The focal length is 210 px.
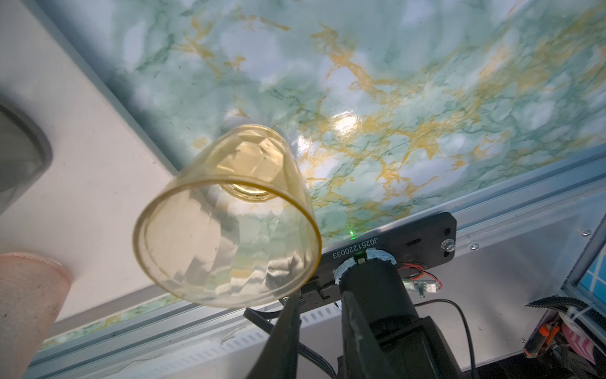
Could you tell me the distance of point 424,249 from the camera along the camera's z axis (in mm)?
219

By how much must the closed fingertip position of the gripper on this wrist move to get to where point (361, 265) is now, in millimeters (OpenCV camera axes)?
(46, 23, 115)

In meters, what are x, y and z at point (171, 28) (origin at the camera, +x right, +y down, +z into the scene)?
(-0.073, -0.074, 0.107)

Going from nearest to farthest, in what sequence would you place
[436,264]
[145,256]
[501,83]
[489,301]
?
[145,256] → [501,83] → [436,264] → [489,301]

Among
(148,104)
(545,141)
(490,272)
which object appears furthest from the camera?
(490,272)

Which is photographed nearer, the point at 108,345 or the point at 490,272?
the point at 108,345

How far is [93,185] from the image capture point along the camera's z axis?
14.2 centimetres

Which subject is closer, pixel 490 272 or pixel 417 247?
pixel 417 247

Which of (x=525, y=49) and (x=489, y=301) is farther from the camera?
(x=489, y=301)

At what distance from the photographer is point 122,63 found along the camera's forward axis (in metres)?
0.111

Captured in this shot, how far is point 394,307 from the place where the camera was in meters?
0.182

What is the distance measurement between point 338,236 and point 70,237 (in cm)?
21.3

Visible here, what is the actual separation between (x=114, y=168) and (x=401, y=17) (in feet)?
0.644

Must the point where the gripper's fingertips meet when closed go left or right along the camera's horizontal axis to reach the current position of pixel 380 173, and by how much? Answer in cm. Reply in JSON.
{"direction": "right", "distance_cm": 5.3}

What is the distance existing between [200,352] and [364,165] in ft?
1.004

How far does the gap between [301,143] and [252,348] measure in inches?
11.17

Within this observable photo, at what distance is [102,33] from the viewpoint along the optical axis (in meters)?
0.104

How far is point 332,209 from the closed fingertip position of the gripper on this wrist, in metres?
0.098

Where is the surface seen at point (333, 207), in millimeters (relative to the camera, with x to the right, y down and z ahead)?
(17, 18, 186)

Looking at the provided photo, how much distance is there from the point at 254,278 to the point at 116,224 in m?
0.122

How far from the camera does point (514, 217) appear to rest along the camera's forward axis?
0.230 m

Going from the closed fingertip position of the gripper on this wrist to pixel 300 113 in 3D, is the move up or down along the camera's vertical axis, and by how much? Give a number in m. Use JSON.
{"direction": "up", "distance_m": 0.094}

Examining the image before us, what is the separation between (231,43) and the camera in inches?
4.49

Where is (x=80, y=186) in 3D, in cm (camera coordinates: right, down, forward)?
(-15.6, 0.1, 14.1)

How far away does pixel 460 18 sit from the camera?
12.4cm

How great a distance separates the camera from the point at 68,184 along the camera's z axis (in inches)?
5.49

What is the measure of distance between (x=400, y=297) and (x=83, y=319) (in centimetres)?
30.2
